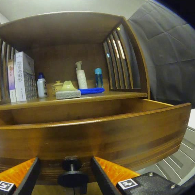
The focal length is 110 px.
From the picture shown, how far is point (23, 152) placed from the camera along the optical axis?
105 millimetres

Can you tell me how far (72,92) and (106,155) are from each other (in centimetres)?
21.1

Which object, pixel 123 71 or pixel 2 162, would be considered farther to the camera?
pixel 123 71

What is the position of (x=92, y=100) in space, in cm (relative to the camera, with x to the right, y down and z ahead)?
(-1.3, 1.0, 30.3)

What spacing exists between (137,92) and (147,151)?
0.270 meters

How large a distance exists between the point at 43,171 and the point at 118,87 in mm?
528

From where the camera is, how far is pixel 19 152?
0.339ft

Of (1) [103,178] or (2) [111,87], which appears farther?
(2) [111,87]

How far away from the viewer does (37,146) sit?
0.111 m

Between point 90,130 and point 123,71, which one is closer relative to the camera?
point 90,130

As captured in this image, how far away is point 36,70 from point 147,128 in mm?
637

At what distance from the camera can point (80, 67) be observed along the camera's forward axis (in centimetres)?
57.0

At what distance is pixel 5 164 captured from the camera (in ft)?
0.310

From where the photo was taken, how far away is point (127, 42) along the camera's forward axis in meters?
1.220

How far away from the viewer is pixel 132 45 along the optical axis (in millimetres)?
359

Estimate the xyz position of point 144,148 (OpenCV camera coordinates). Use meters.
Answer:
(0.088, 0.091, 0.160)

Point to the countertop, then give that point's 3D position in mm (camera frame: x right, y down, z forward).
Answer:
(67,100), at (-78, 9, 287)

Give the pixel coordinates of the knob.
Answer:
[72,175]

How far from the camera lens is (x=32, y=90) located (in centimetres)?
46.3
